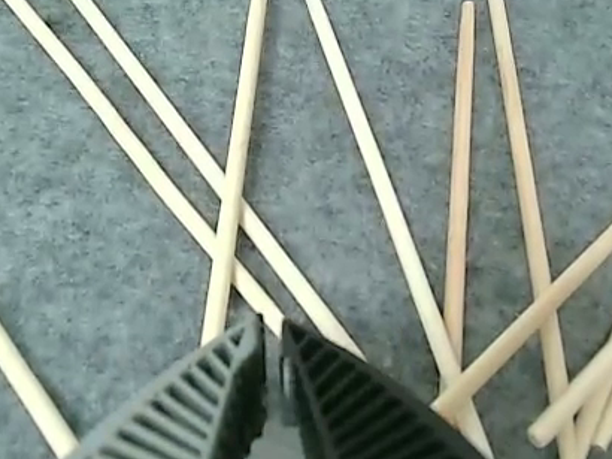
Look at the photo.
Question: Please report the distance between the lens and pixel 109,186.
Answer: About 0.209 m

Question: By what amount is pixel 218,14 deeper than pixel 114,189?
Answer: About 0.034 m

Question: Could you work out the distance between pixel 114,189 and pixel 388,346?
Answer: About 0.095 m

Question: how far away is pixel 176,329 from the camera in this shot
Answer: About 0.190 m

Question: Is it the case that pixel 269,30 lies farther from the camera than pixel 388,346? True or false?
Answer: True

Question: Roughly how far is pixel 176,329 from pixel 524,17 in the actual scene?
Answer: About 0.172 m

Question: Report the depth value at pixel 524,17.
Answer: About 0.252 m

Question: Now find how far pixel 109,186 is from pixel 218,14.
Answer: About 0.077 m

